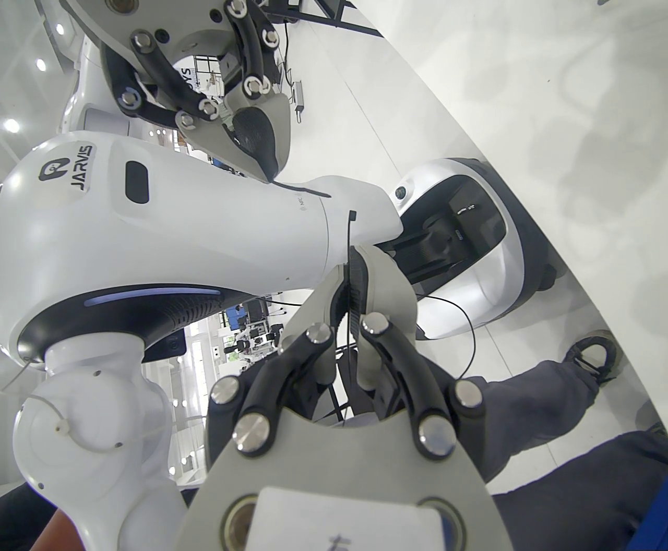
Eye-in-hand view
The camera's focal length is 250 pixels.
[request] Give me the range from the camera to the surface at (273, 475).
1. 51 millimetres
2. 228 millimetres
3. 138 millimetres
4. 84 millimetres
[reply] 1. 51 millimetres
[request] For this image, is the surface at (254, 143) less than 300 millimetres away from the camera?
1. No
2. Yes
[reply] 2. Yes
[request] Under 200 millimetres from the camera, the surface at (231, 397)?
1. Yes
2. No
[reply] 1. Yes
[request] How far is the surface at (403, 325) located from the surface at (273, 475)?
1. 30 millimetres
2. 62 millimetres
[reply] 2. 62 millimetres
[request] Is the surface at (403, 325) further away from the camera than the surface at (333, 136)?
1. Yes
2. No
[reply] 2. No
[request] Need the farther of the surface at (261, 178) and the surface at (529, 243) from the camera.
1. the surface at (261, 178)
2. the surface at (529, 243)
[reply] 2. the surface at (529, 243)
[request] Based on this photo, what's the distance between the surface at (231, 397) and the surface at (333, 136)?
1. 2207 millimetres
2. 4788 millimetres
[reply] 1. 2207 millimetres
